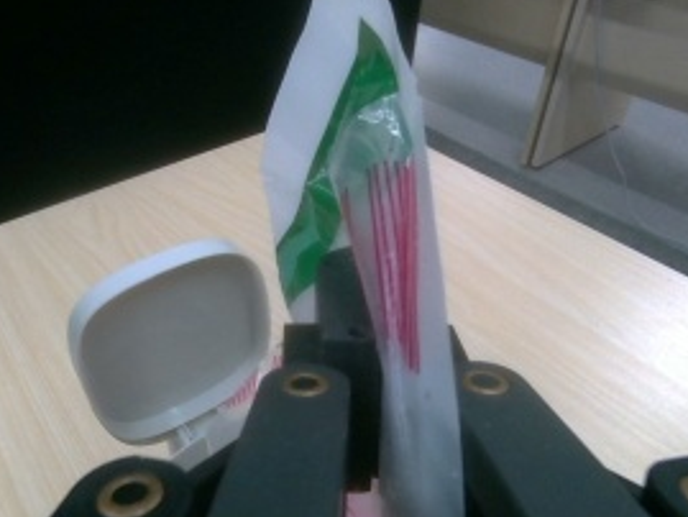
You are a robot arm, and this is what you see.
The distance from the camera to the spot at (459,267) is 18.4 inches.
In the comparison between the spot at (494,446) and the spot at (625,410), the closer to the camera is the spot at (494,446).
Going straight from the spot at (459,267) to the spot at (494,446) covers 16.3 inches.
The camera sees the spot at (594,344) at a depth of 16.1 inches.
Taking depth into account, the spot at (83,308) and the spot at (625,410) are 13.2 inches apart.
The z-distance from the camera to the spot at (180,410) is 8.6 inches.
